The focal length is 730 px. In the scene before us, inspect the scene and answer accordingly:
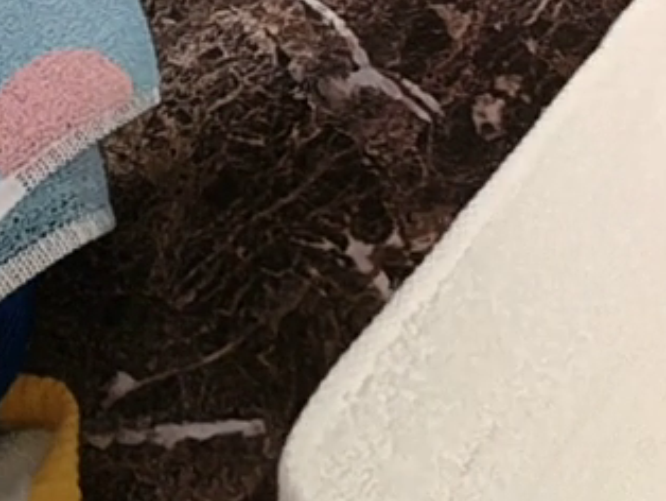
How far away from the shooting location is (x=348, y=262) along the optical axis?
0.703 feet

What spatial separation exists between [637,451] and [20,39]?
200 mm

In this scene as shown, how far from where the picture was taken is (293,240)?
0.21 meters

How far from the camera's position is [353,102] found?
0.23 meters

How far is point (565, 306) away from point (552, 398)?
1.01 inches

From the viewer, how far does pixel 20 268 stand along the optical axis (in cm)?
15.4

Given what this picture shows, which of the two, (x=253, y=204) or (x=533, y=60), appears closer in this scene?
(x=253, y=204)

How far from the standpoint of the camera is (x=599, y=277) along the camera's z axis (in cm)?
20.1

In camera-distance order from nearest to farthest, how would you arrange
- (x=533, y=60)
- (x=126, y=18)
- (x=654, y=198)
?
(x=126, y=18) < (x=654, y=198) < (x=533, y=60)

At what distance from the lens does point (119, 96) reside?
0.18 m

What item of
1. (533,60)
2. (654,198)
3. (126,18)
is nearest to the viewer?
(126,18)

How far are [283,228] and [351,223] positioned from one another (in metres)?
0.02

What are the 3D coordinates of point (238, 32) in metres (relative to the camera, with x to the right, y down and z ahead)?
(-0.029, -0.069, 0.224)

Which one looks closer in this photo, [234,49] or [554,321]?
[554,321]

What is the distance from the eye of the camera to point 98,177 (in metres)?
0.19

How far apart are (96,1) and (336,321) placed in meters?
0.11

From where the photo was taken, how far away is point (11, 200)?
0.15m

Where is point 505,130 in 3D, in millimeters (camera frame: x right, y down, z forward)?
(58, -40, 236)

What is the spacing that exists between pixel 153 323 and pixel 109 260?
2.2 centimetres

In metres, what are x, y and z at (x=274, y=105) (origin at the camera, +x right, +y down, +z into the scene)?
(-0.018, -0.045, 0.221)

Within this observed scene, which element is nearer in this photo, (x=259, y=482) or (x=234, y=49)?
(x=259, y=482)

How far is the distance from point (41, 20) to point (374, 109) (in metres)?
0.10

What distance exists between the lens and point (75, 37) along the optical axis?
173mm
